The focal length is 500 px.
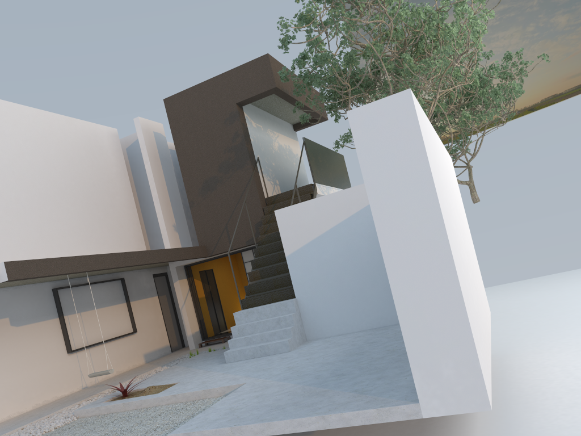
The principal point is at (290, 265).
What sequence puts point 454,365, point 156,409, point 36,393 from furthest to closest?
point 36,393
point 156,409
point 454,365

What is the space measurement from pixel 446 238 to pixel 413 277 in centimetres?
37

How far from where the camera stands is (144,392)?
7.16 m

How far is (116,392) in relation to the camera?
25.9 feet

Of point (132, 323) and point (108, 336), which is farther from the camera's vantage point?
point (132, 323)

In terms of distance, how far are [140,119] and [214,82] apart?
2379 millimetres

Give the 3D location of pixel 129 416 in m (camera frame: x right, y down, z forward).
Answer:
(-2.05, 1.93, 6.40)

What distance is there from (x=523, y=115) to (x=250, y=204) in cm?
1302

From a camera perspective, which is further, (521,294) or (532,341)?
(521,294)

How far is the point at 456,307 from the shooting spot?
358cm

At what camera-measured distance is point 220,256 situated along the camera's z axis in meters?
12.1

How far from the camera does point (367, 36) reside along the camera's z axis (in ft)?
71.2

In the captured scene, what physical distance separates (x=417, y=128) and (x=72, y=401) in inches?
299

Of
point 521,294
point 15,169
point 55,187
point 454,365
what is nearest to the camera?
point 454,365

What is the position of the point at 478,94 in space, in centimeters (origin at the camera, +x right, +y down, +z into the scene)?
(532, -484, 1421)

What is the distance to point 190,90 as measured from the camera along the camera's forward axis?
1124 centimetres

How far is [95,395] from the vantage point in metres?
8.66

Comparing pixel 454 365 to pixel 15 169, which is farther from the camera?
pixel 15 169

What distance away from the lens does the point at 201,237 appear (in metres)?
11.4

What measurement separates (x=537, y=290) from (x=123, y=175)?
10733mm

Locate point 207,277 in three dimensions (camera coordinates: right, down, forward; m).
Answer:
(-2.20, 0.32, 13.35)

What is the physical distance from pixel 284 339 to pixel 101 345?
185 inches

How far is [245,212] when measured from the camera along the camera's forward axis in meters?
11.0
